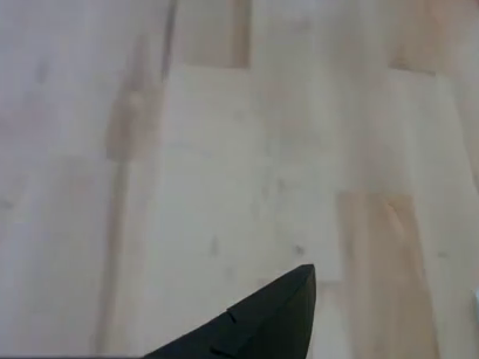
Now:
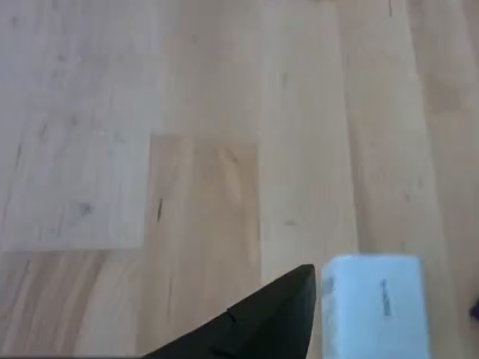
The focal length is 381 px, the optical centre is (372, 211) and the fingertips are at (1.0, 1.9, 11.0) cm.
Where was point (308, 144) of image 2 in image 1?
[446, 191]
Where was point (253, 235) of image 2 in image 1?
[419, 268]
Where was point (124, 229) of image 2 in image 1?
[328, 266]
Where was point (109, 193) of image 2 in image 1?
[313, 238]
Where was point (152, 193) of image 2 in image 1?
[343, 238]
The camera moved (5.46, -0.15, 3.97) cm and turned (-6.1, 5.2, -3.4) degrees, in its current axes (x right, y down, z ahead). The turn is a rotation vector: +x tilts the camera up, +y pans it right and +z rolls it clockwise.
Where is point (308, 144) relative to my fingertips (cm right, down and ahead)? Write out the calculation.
Same point in image 1: (446, 191)
Lens distortion: small
With the camera's turn undone = (446, 191) rotated by (6.1, -5.2, 3.4) degrees = (413, 154)
Parallax in x = 413 − 308 = 105 px
Pixels from centre = 413 − 372 = 41 px
Depth = (focal length × move right − pixels from centre × move ahead) ÷ parallax = (381 × 5.46 − 41 × 3.97) ÷ 105 = (2080.26 − 162.77) ÷ 105 = 1917.49 ÷ 105 = 18.3 cm
Right of the camera = (x − centre x) × depth ÷ focal length = (308 − 372) × 18.3 ÷ 381 = -3.1 cm
Down from the camera = (y − centre y) × depth ÷ focal length = (144 − 211) × 18.3 ÷ 381 = -3.2 cm
Offset = (right, down, depth) − fingertips = (-3.1, -3.2, 18.3) − (1.0, 1.9, 11.0) = (-4.1, -5.1, 7.3) cm
Between the fingers? no
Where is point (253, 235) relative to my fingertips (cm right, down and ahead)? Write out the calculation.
Same point in image 1: (419, 268)
Lens distortion: small
With the camera's turn undone = (419, 268) rotated by (6.1, -5.2, 3.4) degrees = (382, 228)
Parallax in x = 382 − 253 = 129 px
Pixels from centre = 382 − 372 = 10 px
Depth = (focal length × move right − pixels from centre × move ahead) ÷ parallax = (381 × 5.46 − 10 × 3.97) ÷ 129 = (2080.26 − 39.7) ÷ 129 = 2040.56 ÷ 129 = 15.8 cm
Right of the camera = (x − centre x) × depth ÷ focal length = (253 − 372) × 15.8 ÷ 381 = -4.9 cm
Down from the camera = (y − centre y) × depth ÷ focal length = (235 − 211) × 15.8 ÷ 381 = 1.0 cm
Offset = (right, down, depth) − fingertips = (-4.9, 1.0, 15.8) − (1.0, 1.9, 11.0) = (-5.9, -0.9, 4.8) cm
Between the fingers? no
